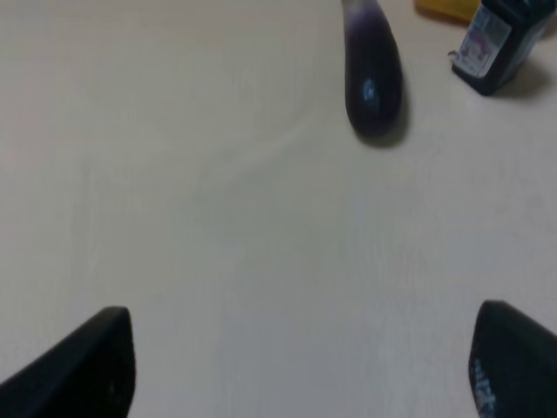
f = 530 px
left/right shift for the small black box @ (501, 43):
0.140 m to the right
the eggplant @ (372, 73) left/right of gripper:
Right
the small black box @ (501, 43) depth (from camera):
0.347 m
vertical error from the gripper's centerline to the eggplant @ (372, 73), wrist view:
0.023 m up
